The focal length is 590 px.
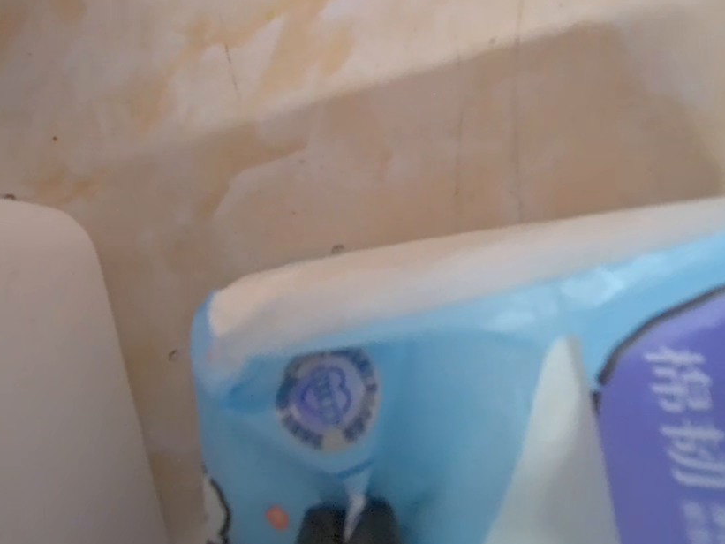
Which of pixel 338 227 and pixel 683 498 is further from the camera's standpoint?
pixel 338 227

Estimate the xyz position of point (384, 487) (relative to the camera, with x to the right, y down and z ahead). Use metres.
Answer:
(0.003, 0.029, 0.090)

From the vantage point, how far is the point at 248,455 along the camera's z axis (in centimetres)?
9.3

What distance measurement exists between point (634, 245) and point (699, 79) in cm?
6.7

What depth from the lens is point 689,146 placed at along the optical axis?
0.413ft

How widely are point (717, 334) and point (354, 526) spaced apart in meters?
0.054

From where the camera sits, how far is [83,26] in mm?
133

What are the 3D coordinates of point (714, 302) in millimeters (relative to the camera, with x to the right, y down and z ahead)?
(45, 3, 79)

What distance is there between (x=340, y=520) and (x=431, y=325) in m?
0.032

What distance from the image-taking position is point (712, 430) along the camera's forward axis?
0.256 feet

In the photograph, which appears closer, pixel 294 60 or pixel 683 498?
pixel 683 498

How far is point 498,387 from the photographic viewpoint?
3.38 inches

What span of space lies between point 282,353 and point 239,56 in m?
0.073

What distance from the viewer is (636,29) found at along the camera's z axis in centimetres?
12.6

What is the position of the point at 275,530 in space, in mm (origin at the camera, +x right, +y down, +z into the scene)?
(-13, 35, 92)

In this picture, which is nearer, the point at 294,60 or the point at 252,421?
the point at 252,421

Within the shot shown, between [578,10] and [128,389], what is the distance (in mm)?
125

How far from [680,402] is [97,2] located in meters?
0.138

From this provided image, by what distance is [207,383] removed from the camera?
9.3 centimetres

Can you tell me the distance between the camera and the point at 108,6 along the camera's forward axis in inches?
5.22

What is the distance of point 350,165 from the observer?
130 millimetres
